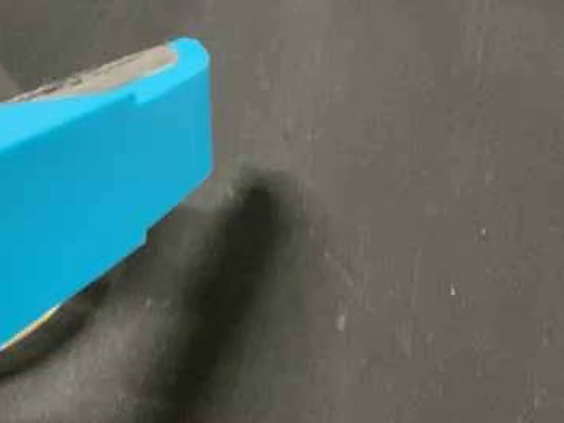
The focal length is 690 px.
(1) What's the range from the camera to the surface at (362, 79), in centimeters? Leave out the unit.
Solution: 24.7
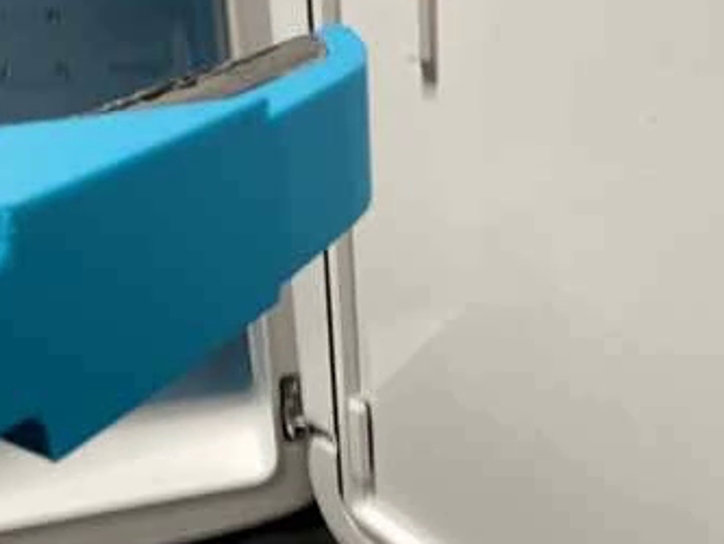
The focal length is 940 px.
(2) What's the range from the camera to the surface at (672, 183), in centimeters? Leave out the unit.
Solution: 23.6
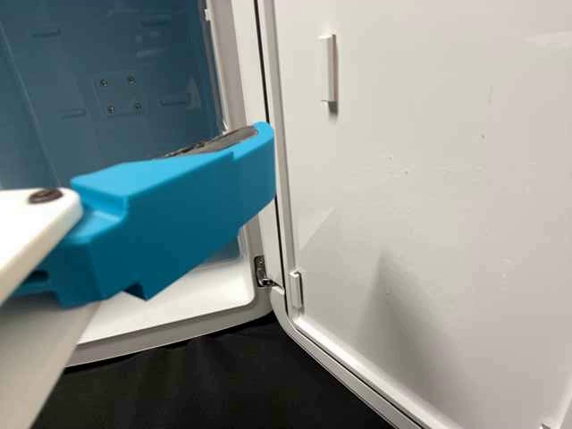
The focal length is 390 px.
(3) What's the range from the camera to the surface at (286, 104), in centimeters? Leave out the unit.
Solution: 25.5
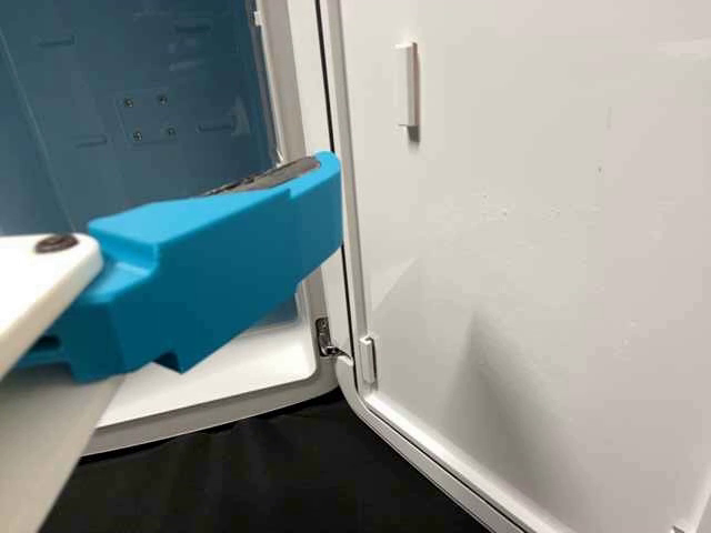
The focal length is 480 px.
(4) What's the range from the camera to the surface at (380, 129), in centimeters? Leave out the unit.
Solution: 24.0
